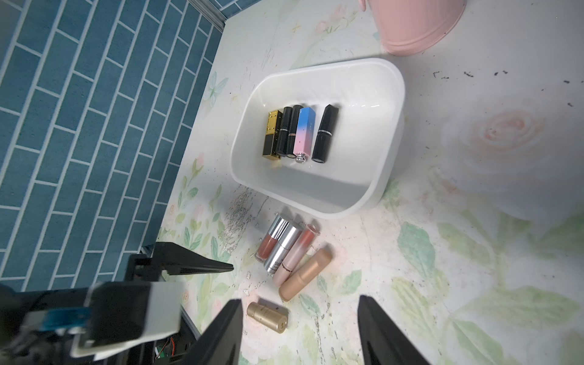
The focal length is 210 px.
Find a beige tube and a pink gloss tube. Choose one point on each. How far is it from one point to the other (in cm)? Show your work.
Beige tube: at (307, 272), depth ≈ 26.5 cm
Pink gloss tube: at (297, 252), depth ≈ 28.2 cm
Offset in the image plane ≈ 2.3 cm
Depth offset = 28.2 - 26.5 = 1.7 cm
Total distance = √(offset in the image plane² + depth offset²) = √(2.3² + 1.7²) = 2.9 cm
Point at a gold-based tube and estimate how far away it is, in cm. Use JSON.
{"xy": [264, 314], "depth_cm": 29.0}
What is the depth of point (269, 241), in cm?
31.0
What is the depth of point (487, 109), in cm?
20.2
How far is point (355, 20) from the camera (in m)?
0.330
